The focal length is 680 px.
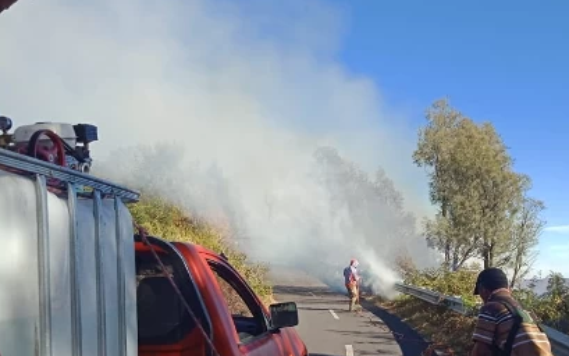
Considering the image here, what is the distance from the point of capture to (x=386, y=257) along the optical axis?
37.7m

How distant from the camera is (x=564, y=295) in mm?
8609

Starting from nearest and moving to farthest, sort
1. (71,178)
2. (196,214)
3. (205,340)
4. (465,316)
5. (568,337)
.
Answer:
(71,178) < (205,340) < (568,337) < (465,316) < (196,214)

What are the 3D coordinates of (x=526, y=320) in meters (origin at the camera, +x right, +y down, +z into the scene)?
(1.61, 0.95, 4.51)

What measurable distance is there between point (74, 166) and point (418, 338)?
11.3m

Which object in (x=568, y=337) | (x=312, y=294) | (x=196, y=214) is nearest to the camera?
(x=568, y=337)

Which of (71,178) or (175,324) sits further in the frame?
(175,324)

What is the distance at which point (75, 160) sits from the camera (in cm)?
359

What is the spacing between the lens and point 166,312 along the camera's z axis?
14.3 feet

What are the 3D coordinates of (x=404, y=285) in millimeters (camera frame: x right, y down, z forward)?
(3664, 3301, 20801)

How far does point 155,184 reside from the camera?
80.6ft

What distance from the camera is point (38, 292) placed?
7.54 ft

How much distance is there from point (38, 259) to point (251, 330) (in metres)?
3.43

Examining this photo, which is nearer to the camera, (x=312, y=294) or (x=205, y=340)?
(x=205, y=340)

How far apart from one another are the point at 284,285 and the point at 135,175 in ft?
41.9

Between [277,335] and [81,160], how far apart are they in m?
2.22

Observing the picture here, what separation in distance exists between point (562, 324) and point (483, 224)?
23679mm

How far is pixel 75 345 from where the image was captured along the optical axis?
8.49 ft

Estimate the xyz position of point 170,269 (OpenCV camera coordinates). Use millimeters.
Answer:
(-719, 575, 4298)

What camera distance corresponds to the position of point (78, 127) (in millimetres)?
3712

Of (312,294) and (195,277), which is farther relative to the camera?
(312,294)

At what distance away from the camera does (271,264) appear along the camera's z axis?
43364 mm

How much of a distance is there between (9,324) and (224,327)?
6.48 feet
